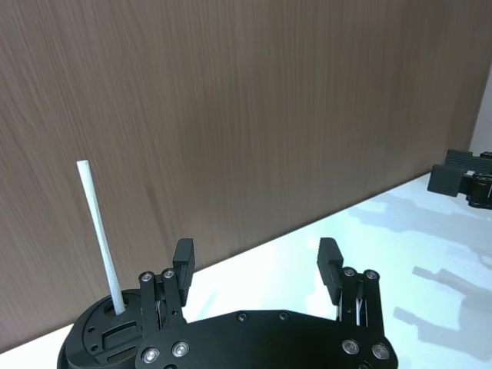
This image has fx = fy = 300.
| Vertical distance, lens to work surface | 11.6 in |
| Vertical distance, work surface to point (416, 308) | 0.0 in |
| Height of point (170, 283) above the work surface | 7.6 in |
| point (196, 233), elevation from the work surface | 1.7 in |
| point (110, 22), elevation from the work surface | 11.6 in |
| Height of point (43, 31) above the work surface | 11.3 in |
